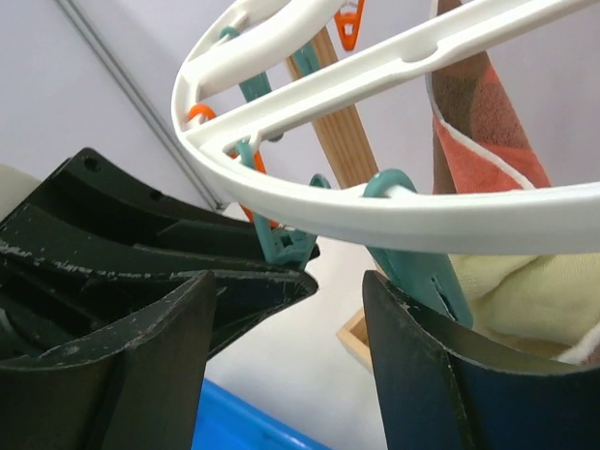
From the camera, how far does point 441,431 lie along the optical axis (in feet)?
0.227

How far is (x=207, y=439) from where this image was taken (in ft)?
1.812

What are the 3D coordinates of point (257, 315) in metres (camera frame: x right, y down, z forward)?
(-0.019, 0.041, 0.172)

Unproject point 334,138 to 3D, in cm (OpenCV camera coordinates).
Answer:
(3.5, -8.8, 38.9)

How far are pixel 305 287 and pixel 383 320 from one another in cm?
5.1

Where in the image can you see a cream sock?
(531, 293)

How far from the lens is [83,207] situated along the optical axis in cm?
16.0

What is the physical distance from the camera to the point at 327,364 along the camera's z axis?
0.568 m

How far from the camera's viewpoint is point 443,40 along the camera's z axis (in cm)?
12.3

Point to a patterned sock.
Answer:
(473, 119)

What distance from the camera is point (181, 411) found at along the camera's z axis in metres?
0.104

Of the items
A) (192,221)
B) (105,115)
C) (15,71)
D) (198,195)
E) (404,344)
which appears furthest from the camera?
(198,195)

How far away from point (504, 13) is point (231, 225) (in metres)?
0.128

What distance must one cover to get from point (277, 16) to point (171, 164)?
0.888 m

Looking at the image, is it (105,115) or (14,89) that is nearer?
(14,89)

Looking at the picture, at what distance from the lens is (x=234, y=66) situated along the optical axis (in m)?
0.193

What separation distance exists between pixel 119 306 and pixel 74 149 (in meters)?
0.815

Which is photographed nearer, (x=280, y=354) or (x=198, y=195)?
(x=280, y=354)

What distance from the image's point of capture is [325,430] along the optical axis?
1.629 feet
